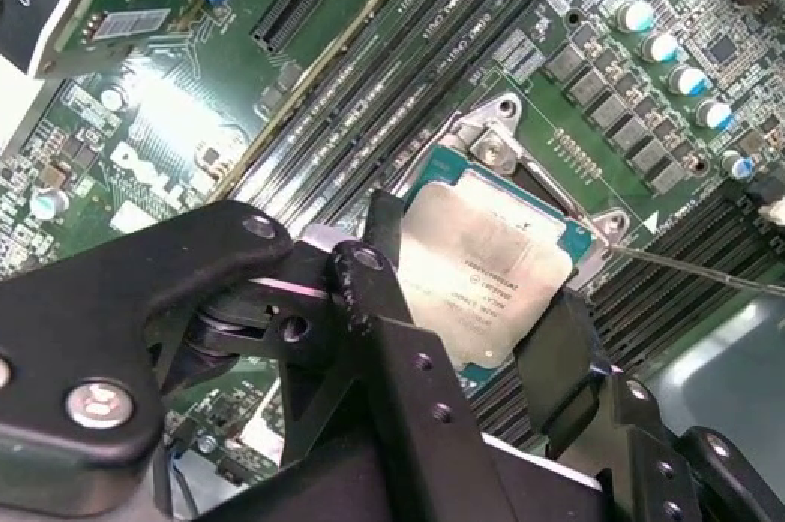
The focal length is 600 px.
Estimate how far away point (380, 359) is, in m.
0.082
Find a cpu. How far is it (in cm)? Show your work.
Pixel: (494, 282)
Edge pixels: (405, 198), (539, 318)
Size in the image = √((539 − 405)² + (318 − 198)²) = 180 px
True size ≈ 4.5 cm
Distance = focal length × true size ÷ size in the image = 600 × 4.5 ÷ 180 = 15.0 cm
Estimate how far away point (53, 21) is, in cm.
11.4
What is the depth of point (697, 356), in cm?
23.4
